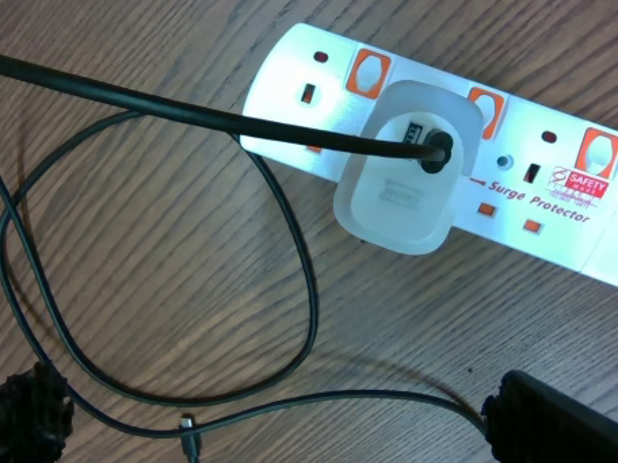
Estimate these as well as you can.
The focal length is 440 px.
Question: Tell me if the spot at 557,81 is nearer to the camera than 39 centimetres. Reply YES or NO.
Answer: YES

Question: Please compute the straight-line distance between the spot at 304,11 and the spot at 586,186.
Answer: 15.6 centimetres

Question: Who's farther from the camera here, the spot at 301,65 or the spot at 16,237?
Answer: the spot at 16,237

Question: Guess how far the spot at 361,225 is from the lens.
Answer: 18.3 centimetres

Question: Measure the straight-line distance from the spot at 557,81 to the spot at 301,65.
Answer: 12.4 centimetres

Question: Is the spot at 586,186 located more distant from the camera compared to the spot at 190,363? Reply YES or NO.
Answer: NO

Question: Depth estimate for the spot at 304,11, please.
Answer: 22.1 centimetres

